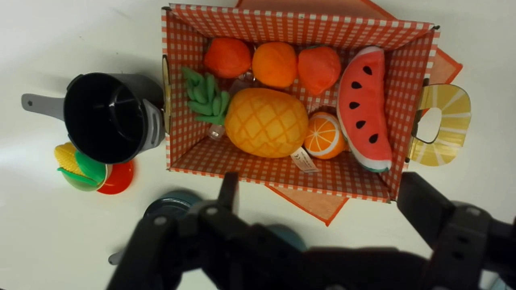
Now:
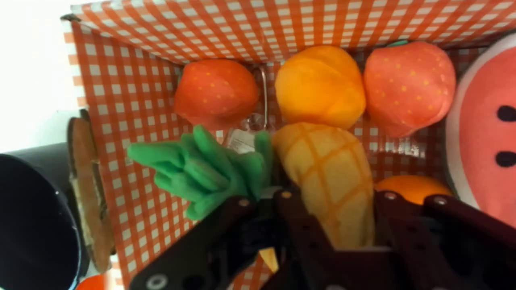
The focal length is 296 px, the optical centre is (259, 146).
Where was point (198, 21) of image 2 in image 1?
[228, 20]
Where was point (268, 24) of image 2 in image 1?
[261, 26]
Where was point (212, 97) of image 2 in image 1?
[227, 58]
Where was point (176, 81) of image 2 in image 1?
[206, 46]
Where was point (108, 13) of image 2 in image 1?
[187, 10]
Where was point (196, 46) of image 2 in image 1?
[221, 30]
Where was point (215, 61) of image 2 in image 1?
[230, 39]
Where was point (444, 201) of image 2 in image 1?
on the gripper
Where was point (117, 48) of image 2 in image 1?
[181, 25]
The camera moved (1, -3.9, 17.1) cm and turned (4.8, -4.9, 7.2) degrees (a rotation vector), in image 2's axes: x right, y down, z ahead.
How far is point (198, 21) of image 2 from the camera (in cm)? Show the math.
Match in image 1: (228, 20)
Lens distortion: small
With the camera's turn undone = (228, 20) rotated by (-4.8, 4.9, -7.2) degrees = (241, 52)
Parallax in x = 241 - 198 = 43 px
Pixels from centre = 241 - 259 = -18 px
Depth = (focal length · move right - pixels from centre · move ahead) / parallax = (296 · 1 - (-18) · 17.1) / 43 = (296 - (-307.8)) / 43 = 603.8 / 43 = 14.0 cm
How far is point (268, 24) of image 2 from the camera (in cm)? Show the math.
Match in image 1: (261, 26)
Lens distortion: small
With the camera's turn undone = (261, 26) rotated by (-4.8, 4.9, -7.2) degrees = (273, 53)
Parallax in y = 53 - 24 = 29 px
Pixels from centre = 53 - 146 = -93 px
Depth = (focal length · move down - pixels from centre · move ahead) / parallax = (296 · (-3.9) - (-93) · 17.1) / 29 = (-1154.4 - (-1590.3)) / 29 = 435.9 / 29 = 15.0 cm
